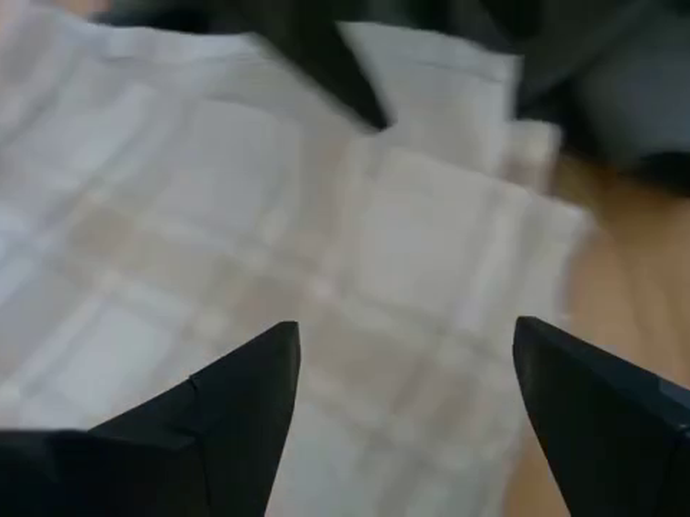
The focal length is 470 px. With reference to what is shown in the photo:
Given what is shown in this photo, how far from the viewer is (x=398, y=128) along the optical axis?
0.657 ft

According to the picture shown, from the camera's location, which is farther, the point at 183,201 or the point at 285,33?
the point at 183,201

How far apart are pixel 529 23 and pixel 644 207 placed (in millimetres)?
89

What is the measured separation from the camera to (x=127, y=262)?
0.214 metres

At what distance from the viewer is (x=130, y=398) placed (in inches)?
7.37

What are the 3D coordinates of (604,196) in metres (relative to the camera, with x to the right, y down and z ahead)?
(0.107, -0.026, 0.187)

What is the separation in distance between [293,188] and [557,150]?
0.384ft

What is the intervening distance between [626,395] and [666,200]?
0.496 ft

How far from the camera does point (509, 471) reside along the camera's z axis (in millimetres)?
153

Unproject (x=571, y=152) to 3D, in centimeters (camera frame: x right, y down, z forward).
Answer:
(9.9, -4.6, 19.8)

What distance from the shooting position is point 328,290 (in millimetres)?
188

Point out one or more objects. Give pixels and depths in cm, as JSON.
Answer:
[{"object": "cloth", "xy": [191, 259], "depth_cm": 20.8}]

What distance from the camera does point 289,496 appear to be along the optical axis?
0.159m

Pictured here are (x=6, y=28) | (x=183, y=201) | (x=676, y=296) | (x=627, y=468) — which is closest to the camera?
(x=627, y=468)

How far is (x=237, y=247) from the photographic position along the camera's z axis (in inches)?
8.06

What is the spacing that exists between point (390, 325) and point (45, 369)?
0.146 metres

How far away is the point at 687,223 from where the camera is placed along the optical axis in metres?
0.176

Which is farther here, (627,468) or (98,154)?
(98,154)
